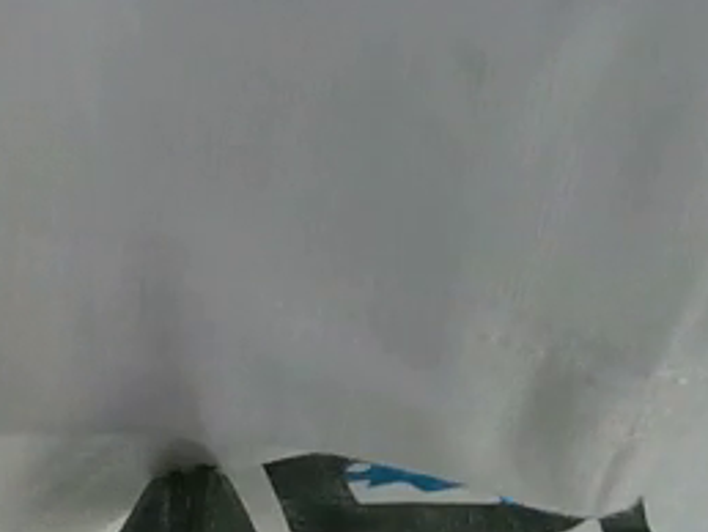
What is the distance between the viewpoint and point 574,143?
104mm

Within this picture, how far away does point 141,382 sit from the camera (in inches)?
4.90

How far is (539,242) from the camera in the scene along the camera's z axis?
0.110 meters

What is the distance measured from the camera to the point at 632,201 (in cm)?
10.7

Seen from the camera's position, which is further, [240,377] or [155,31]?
[240,377]

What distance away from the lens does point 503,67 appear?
102mm

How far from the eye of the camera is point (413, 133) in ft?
0.346

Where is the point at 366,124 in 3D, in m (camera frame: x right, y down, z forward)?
(0.001, -0.013, 0.106)

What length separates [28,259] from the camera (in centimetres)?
11.6

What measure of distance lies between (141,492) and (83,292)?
0.115ft

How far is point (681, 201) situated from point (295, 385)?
45 millimetres

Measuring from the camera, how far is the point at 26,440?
135mm

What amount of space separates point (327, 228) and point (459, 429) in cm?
2.8

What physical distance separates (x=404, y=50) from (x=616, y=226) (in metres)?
0.027

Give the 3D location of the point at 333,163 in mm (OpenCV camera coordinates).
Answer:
(-2, -10, 108)

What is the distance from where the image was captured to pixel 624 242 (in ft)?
0.358

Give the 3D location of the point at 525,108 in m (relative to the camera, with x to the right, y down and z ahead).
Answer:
(0.015, -0.014, 0.103)

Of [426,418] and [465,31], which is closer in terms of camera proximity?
[465,31]

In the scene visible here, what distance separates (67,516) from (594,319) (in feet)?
0.247

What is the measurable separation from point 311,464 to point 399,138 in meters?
0.053
